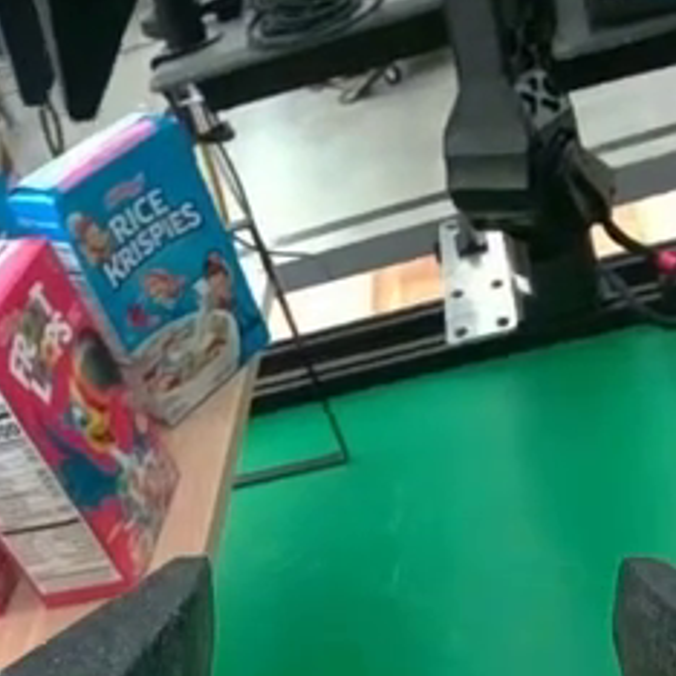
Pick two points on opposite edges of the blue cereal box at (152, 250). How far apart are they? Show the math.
Physical size ≈ 12.7 cm
Opposite edges: (78, 147), (239, 369)
Size in the image = √((239 - 78)² + (369 - 147)²) = 274 px
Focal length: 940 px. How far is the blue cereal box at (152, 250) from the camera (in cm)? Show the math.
Distance = focal length × physical size / size in the image = 940 × 12.7 / 274 = 43.6 cm
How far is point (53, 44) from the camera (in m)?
0.34
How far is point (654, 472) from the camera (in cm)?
52.4
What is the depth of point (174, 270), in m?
0.42
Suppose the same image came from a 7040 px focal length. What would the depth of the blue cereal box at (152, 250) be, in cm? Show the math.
Distance = focal length × physical size / size in the image = 7040 × 12.7 / 274 = 326.3 cm
